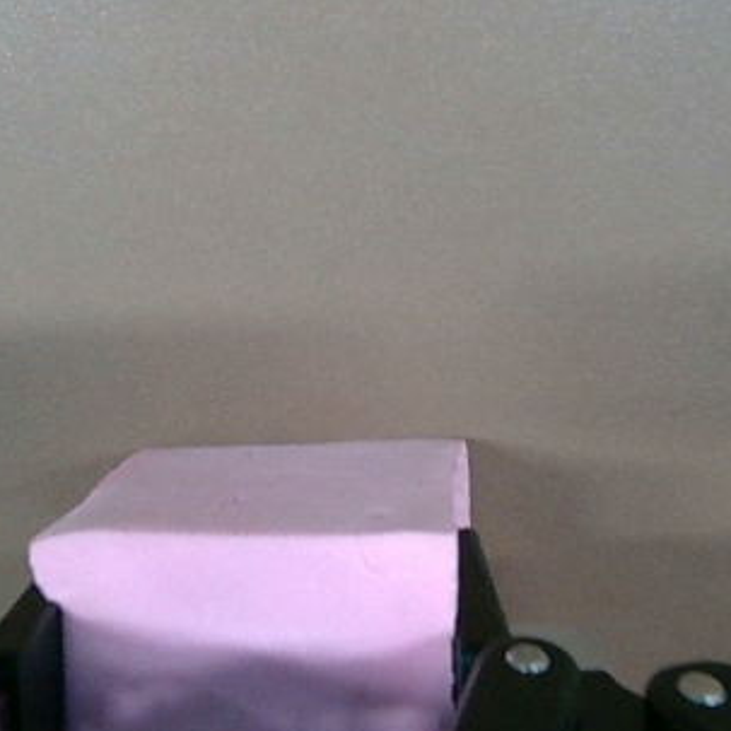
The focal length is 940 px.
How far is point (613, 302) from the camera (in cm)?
17.7
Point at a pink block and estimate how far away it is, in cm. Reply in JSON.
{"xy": [259, 599], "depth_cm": 12.0}
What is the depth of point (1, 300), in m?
0.190
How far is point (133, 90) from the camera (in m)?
0.182
